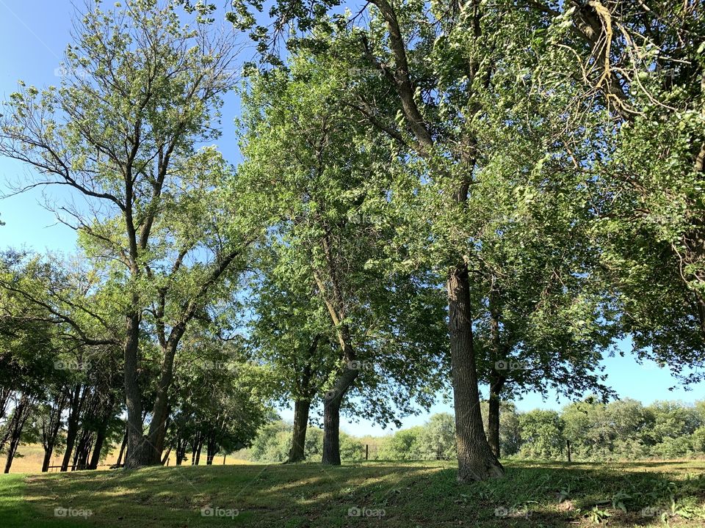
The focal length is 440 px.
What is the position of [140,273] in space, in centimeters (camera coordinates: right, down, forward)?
(-922, 43, 1905)

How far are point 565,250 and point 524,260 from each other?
0.94 meters

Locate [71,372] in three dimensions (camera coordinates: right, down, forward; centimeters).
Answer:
(-1822, 703, 2839)

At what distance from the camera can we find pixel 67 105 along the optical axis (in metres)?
18.8

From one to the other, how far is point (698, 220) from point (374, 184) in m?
8.30

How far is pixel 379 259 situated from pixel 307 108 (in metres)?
6.67

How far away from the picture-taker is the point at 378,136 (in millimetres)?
14523

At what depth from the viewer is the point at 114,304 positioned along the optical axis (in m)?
22.2

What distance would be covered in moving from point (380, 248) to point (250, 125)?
9.23 m

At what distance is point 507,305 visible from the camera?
15.9m

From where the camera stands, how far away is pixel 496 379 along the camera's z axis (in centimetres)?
2261

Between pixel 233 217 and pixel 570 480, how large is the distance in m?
15.1

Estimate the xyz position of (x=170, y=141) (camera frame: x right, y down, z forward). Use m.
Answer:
(-8.47, -5.70, 20.39)

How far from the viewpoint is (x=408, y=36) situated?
579 inches

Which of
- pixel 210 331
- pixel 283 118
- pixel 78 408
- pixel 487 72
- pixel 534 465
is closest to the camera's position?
pixel 487 72

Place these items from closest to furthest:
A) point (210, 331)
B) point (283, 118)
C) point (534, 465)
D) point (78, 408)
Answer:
point (534, 465) → point (283, 118) → point (210, 331) → point (78, 408)

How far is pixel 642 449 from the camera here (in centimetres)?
6600

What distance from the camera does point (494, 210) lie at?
9.80m

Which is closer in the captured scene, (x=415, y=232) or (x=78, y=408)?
(x=415, y=232)

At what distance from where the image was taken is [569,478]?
9.12 meters

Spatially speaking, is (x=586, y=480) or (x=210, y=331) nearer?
(x=586, y=480)

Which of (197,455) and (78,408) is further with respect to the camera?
(197,455)

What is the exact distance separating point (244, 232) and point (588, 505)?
45.6ft
